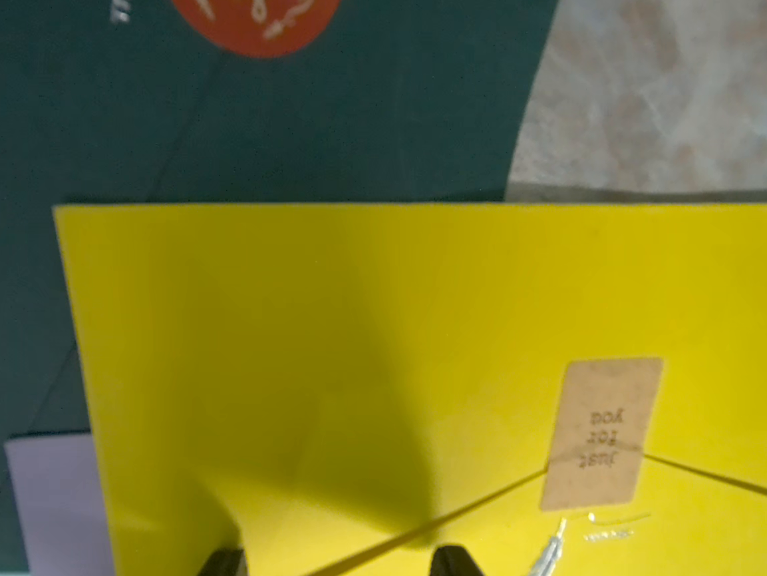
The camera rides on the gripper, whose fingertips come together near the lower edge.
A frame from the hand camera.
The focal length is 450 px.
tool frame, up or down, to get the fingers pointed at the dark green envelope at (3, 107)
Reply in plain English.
In gripper coordinates, pointing straight at the dark green envelope at (3, 107) requires the gripper to move up.
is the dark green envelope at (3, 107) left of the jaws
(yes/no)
yes
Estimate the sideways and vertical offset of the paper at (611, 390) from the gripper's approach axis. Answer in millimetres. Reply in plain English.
In the tool frame, pointing the fingers straight at the paper at (611, 390) calls for a shift of 61 mm to the right and 27 mm up.
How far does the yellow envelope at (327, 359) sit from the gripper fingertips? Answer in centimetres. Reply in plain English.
The yellow envelope at (327, 359) is located 4.2 cm from the end effector's fingertips.
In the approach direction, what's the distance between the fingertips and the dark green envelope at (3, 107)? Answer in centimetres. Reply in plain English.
The dark green envelope at (3, 107) lies ahead of the gripper tips, along the gripper axis, by 1.6 cm.
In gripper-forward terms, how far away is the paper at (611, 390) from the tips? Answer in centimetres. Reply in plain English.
The approach depth from the fingertips to the paper at (611, 390) is about 2.0 cm.
